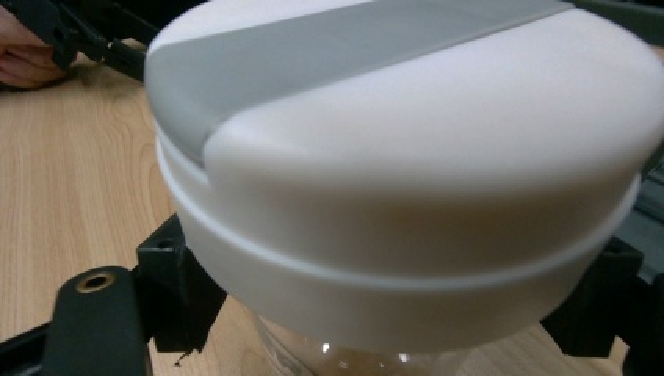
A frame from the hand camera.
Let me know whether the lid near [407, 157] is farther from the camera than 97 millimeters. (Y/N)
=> N.
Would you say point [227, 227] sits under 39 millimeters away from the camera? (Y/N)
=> N.
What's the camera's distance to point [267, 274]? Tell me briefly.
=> Close to 50 millimeters.
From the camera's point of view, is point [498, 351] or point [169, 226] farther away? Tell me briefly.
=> Looks like point [498, 351].
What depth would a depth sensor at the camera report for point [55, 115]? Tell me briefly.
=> Its depth is about 281 millimeters.
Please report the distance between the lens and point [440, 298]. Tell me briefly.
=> That's 48 millimeters.
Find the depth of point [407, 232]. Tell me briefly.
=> 42 millimeters, roughly.
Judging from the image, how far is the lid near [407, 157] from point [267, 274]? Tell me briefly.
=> Estimated: 27 millimeters.
